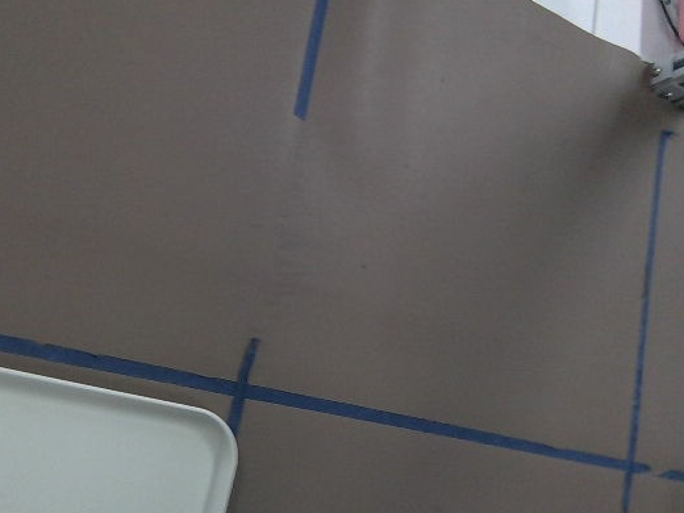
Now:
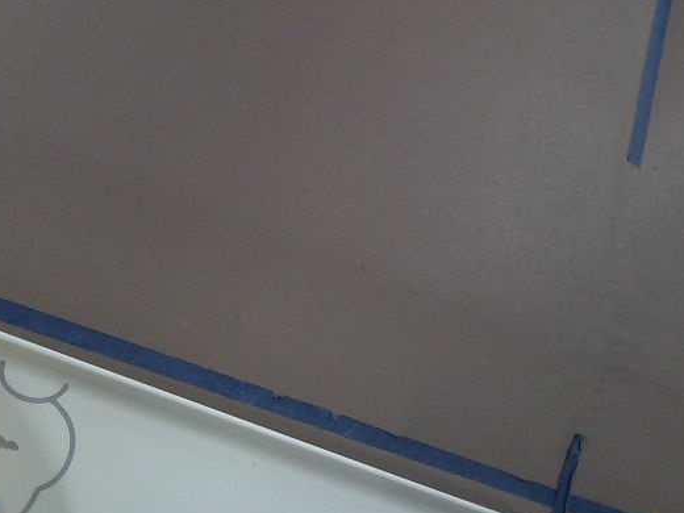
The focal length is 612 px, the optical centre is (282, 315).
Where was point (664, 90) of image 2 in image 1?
[327, 52]
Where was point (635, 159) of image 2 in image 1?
[301, 113]
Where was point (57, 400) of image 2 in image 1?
out of view
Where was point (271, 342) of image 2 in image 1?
out of view
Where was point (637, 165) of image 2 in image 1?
[302, 117]
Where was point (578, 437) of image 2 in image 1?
[254, 340]
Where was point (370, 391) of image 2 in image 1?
[71, 318]
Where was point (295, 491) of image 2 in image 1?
[7, 404]
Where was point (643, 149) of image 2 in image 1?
[308, 104]
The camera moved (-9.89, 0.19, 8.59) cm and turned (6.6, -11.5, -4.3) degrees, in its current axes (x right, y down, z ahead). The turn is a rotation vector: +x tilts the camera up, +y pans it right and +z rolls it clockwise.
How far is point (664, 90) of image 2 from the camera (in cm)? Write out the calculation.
In image 1: (327, 52)
Lens distortion: small
Without the rotation = (327, 52) rotated by (-6.6, 11.5, 4.3) degrees = (467, 132)
Shift in x = 467 - 664 = -197 px
Pixels from centre = 467 - 282 = 185 px
Depth = (focal length · move right - pixels from centre · move ahead) / shift = (612 · (-9.89) - 185 · 8.59) / (-197) = (-6052.68 - 1589.15) / (-197) = -7641.83 / (-197) = 38.8 cm
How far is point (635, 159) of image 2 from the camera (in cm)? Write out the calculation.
In image 1: (301, 113)
Lens distortion: small
Without the rotation = (301, 113) rotated by (-6.6, 11.5, 4.3) degrees = (437, 191)
Shift in x = 437 - 635 = -198 px
Pixels from centre = 437 - 282 = 155 px
Depth = (focal length · move right - pixels from centre · move ahead) / shift = (612 · (-9.89) - 155 · 8.59) / (-198) = (-6052.68 - 1331.45) / (-198) = -7384.13 / (-198) = 37.3 cm
